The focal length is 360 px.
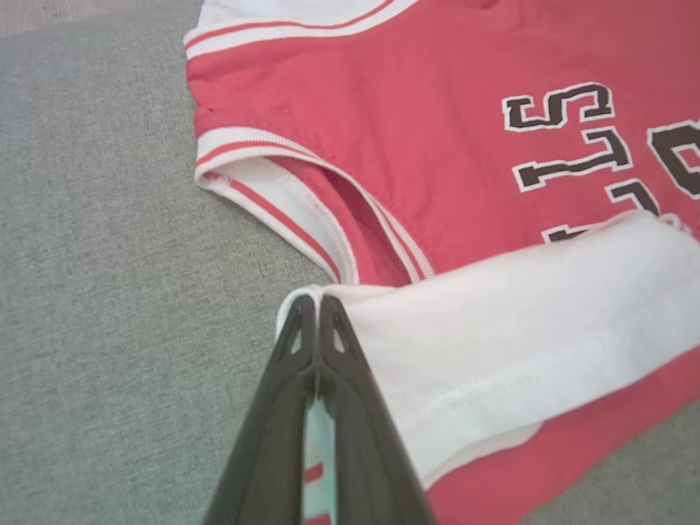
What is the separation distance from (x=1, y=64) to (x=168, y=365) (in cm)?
18.2

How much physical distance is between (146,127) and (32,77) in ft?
0.235

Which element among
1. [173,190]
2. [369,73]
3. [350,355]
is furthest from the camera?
[369,73]

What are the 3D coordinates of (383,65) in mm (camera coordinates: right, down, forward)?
(15, -92, 172)

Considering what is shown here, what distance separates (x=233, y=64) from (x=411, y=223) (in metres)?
0.105

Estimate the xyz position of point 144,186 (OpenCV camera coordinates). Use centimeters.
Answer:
(-8.4, -3.1, 14.0)

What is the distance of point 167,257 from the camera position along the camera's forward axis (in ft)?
0.427

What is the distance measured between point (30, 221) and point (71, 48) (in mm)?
102

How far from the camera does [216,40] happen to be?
159 millimetres

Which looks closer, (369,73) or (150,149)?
(150,149)

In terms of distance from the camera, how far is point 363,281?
131 mm

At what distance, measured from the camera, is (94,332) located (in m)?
0.117

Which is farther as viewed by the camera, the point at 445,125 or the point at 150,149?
the point at 445,125

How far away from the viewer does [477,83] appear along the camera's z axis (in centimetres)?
18.0

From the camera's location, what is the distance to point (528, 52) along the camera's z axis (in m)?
0.190

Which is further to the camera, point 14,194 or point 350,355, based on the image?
point 14,194

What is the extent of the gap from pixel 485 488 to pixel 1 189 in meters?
0.219

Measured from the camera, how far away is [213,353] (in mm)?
121

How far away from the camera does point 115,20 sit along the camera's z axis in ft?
0.599

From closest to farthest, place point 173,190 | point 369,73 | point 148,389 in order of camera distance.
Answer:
1. point 148,389
2. point 173,190
3. point 369,73

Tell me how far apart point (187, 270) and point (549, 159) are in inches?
6.39

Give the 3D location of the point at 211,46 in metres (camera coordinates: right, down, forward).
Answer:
(-0.062, -0.098, 0.158)

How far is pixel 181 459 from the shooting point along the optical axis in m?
0.109
